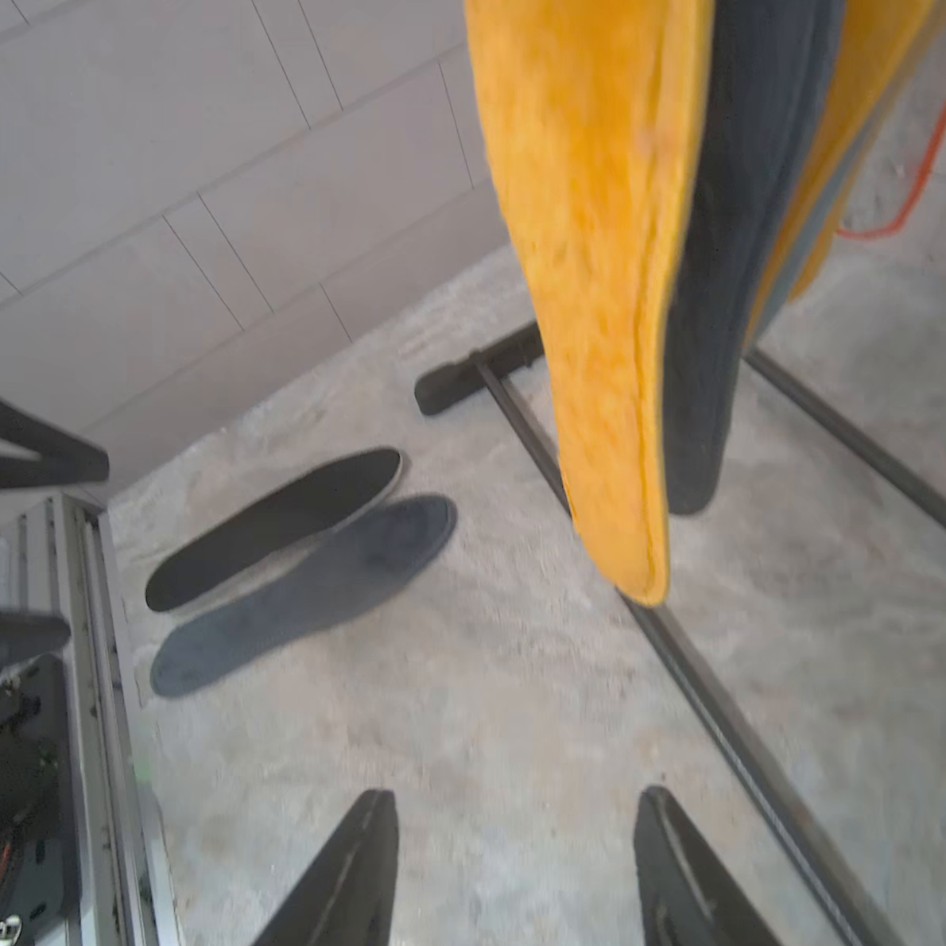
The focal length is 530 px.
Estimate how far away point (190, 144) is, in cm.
49.4
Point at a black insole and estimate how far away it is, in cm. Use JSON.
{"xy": [329, 494], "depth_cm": 48.1}
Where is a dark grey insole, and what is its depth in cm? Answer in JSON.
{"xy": [366, 561], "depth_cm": 42.7}
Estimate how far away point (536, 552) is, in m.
0.40
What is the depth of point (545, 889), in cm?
28.5
